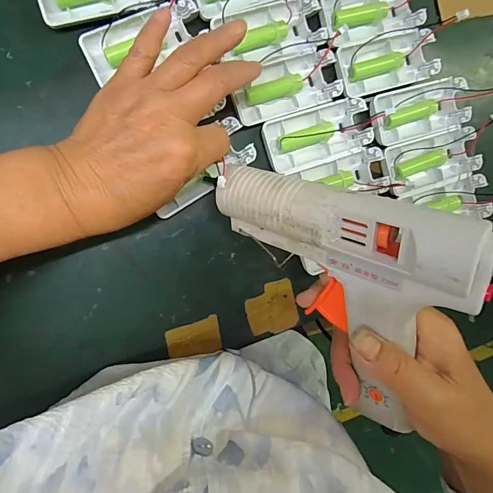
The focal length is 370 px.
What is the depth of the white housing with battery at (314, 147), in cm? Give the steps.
Edge pixels: (263, 141), (367, 110)
Physical size ≈ 9.4 cm
Size in the image = sqrt((367 - 263)^2 + (141 - 110)^2) = 109 px
Distance from the camera = focal length * physical size / size in the image = 370 * 9.4 / 109 = 31.9 cm
